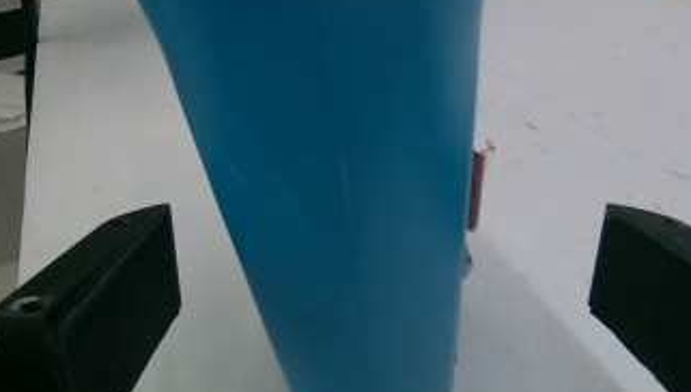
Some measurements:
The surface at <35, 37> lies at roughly 0.448 m from the camera.
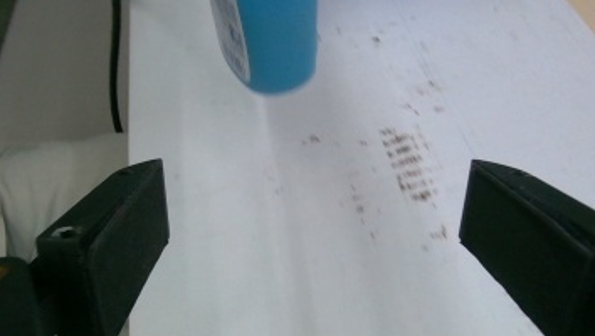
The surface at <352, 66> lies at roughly 0.371 m from the camera.
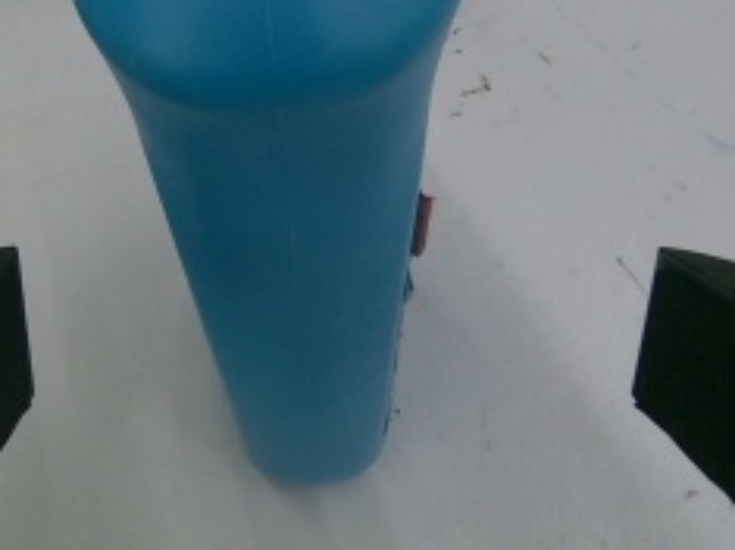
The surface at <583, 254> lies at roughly 0.248 m from the camera.
